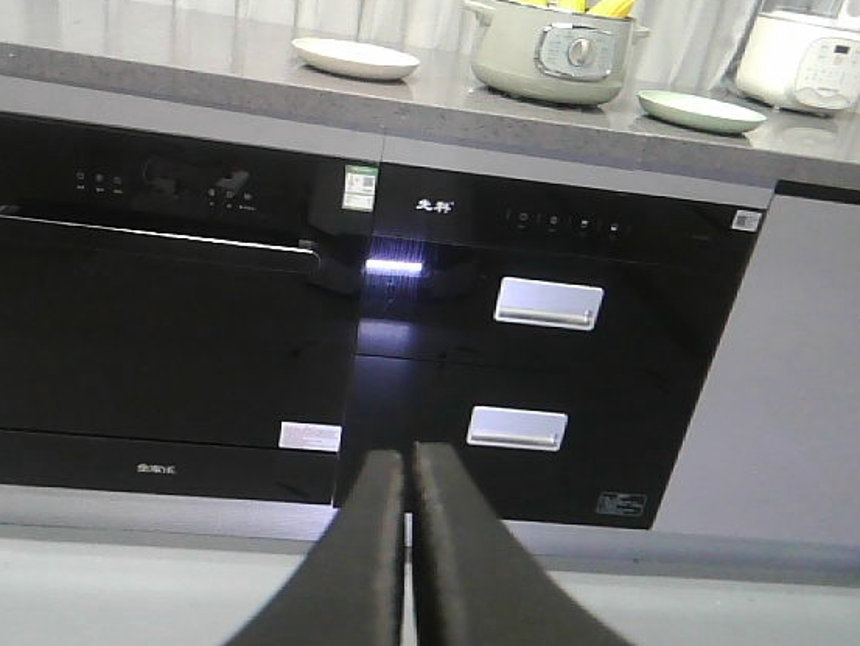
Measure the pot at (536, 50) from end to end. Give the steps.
True size ≈ 22.9 cm
Endpoints: (475, 41), (625, 65)
Size in the image = √((625 - 475)² + (65 - 41)²) = 152 px
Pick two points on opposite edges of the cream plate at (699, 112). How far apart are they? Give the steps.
True size ≈ 17.5 cm
Endpoints: (639, 100), (758, 125)
Size in the image = √((758 - 639)² + (125 - 100)²) = 122 px
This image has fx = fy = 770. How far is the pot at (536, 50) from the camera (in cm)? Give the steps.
Distance from the camera = focal length × true size / size in the image = 770 × 22.9 / 152 = 116.0 cm
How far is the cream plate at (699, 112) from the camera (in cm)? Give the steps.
Distance from the camera = focal length × true size / size in the image = 770 × 17.5 / 122 = 110.5 cm
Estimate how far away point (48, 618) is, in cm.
116.8
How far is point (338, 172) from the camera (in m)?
1.08
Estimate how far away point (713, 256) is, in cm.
119.0
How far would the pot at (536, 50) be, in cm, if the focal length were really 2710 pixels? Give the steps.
Distance from the camera = focal length × true size / size in the image = 2710 × 22.9 / 152 = 408.3 cm
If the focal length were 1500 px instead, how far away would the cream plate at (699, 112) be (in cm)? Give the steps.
Distance from the camera = focal length × true size / size in the image = 1500 × 17.5 / 122 = 215.2 cm
